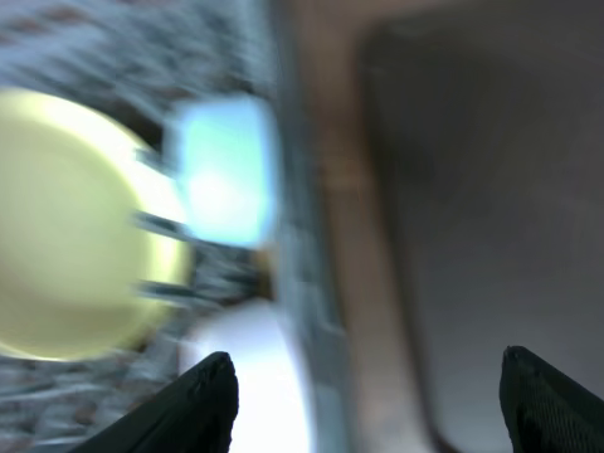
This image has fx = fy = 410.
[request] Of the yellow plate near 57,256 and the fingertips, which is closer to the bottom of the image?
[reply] the fingertips
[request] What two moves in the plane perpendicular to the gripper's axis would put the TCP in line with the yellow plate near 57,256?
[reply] left 22.3 cm, down 7.7 cm
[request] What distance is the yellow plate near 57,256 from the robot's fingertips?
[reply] 30.0 cm
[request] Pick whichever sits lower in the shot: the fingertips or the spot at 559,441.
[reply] the spot at 559,441
